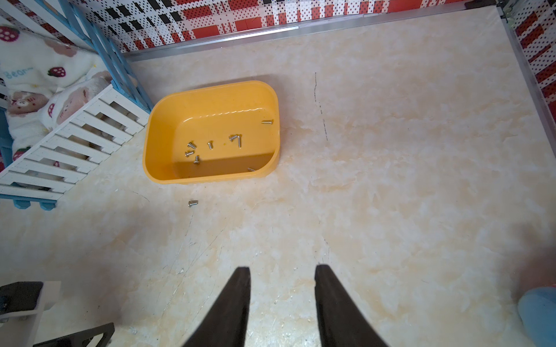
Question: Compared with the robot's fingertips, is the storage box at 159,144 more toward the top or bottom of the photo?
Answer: Top

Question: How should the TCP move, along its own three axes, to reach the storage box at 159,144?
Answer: Left by 23.4cm; down by 3.7cm; forward by 29.2cm

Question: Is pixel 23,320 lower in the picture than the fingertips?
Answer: Yes

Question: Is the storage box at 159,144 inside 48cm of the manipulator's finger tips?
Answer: Yes

